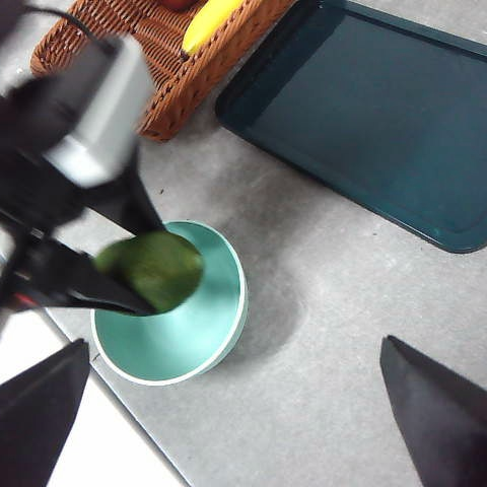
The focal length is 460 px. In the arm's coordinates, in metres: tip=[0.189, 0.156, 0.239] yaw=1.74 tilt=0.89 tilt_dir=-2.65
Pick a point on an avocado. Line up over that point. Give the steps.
Avocado: pixel (151, 268)
Spot straight below the gripper: (352, 423)
Offset right in the image: about -0.091 m
Offset up in the image: about 0.076 m
Image right, in the arm's axes = (cos(yaw), sin(yaw)) = (cos(1.74), sin(1.74)) = (-0.168, 0.986)
Image up, in the arm's axes = (-sin(yaw), cos(yaw)) = (-0.986, -0.168)
Move = offset right * image right + offset up * image up = -0.091 * (-0.168, 0.986) + 0.076 * (-0.986, -0.168) = (-0.060, -0.102) m
Target = tip + move = (0.189, 0.156) + (-0.060, -0.102) = (0.129, 0.054) m
Length of the move = sqrt((-0.060)^2 + (-0.102)^2) = 0.118 m
Lined up to begin with (within 0.02 m)? 0.118 >= 0.02, so no
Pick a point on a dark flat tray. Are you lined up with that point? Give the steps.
Dark flat tray: pixel (390, 122)
Spot straight below the gripper: (352, 423)
Offset right in the image: about 0.055 m
Offset up in the image: about 0.227 m
Image right, in the arm's axes = (cos(yaw), sin(yaw)) = (cos(1.74), sin(1.74)) = (-0.168, 0.986)
Image up, in the arm's axes = (-sin(yaw), cos(yaw)) = (-0.986, -0.168)
Move = offset right * image right + offset up * image up = 0.055 * (-0.168, 0.986) + 0.227 * (-0.986, -0.168) = (-0.233, 0.016) m
Target = tip + move = (0.189, 0.156) + (-0.233, 0.016) = (-0.044, 0.172) m
Length of the move = sqrt((-0.233)^2 + 0.016^2) = 0.234 m
Lined up (within 0.02 m)? 0.234 >= 0.02, so no
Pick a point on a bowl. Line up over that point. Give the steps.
Bowl: pixel (198, 340)
Spot straight below the gripper: (352, 423)
Offset right in the image: about -0.109 m
Offset up in the image: about 0.060 m
Image right, in the arm's axes = (cos(yaw), sin(yaw)) = (cos(1.74), sin(1.74)) = (-0.168, 0.986)
Image up, in the arm's axes = (-sin(yaw), cos(yaw)) = (-0.986, -0.168)
Move = offset right * image right + offset up * image up = -0.109 * (-0.168, 0.986) + 0.060 * (-0.986, -0.168) = (-0.041, -0.118) m
Target = tip + move = (0.189, 0.156) + (-0.041, -0.118) = (0.148, 0.038) m
Length of the move = sqrt((-0.041)^2 + (-0.118)^2) = 0.125 m
Lined up to begin with (within 0.02 m)? 0.125 >= 0.02, so no
